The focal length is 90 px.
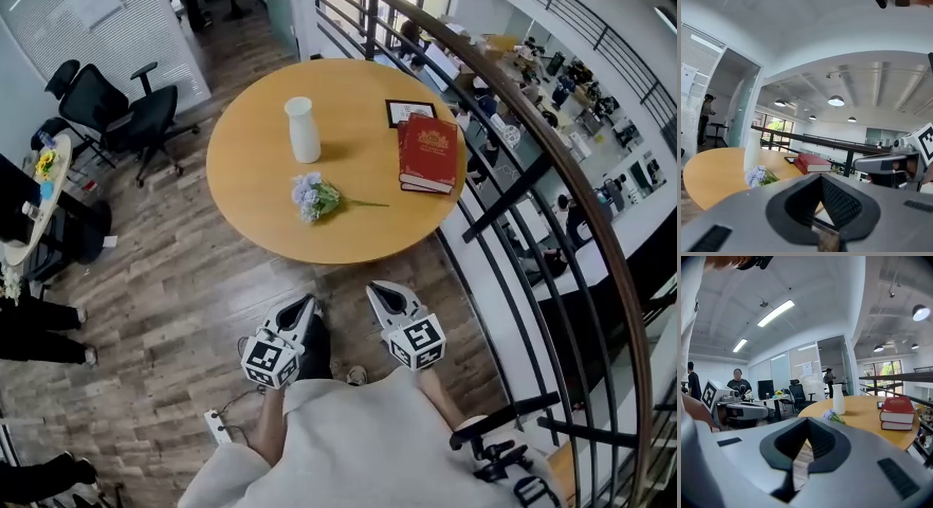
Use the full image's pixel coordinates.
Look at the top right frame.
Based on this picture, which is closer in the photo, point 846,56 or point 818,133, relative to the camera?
point 846,56

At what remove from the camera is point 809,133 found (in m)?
6.628

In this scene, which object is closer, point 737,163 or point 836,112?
point 737,163

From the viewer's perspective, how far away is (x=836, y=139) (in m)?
5.742

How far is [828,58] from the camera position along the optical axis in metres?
1.211

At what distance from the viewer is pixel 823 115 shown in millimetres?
6419

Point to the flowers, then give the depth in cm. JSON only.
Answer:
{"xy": [757, 176], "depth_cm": 31.5}

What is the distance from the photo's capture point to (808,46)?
1.510 metres

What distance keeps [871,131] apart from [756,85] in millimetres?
6188

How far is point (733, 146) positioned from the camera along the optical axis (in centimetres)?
195.5

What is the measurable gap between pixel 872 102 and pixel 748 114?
6.016 metres

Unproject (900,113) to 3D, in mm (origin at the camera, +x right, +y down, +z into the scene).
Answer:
(5676, -833, 4197)

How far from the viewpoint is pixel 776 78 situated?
2.024 m

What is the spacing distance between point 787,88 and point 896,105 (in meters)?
6.282

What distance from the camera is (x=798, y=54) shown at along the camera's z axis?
1.602m

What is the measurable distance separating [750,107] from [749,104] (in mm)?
65

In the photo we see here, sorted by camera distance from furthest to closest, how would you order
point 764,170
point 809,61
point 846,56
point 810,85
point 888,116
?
point 888,116, point 810,85, point 809,61, point 846,56, point 764,170

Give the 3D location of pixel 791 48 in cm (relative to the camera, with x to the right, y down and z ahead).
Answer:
(-38.3, -177.2, 183.4)
